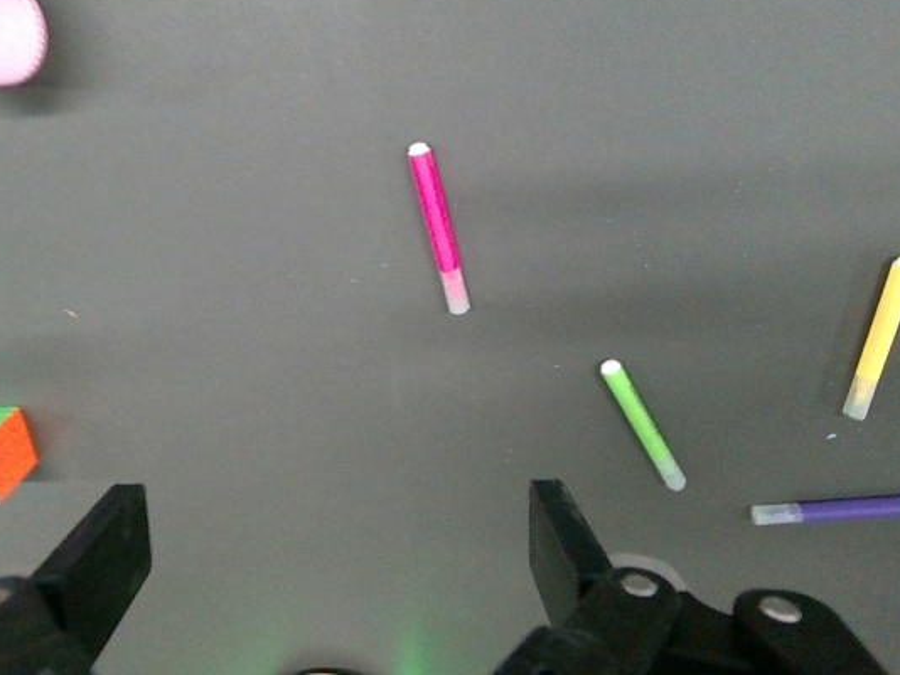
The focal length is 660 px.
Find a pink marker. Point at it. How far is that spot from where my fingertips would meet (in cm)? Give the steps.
Where the fingertips would meet: at (341, 524), depth ≈ 16.4 cm
Pink marker: at (428, 179), depth ≈ 46.6 cm
Forward = object depth - fingertip depth = 46.6 - 16.4 = 30.2 cm
Right of the fingertips ≈ 4.3 cm
Down from the fingertips ≈ -13.3 cm
Straight-line distance = √(forward² + right² + down²) = √(30.2² + 4.3² + (-13.3)²) = 33.3 cm
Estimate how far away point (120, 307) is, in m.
0.534
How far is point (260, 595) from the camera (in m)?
0.630
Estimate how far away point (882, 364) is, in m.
0.486
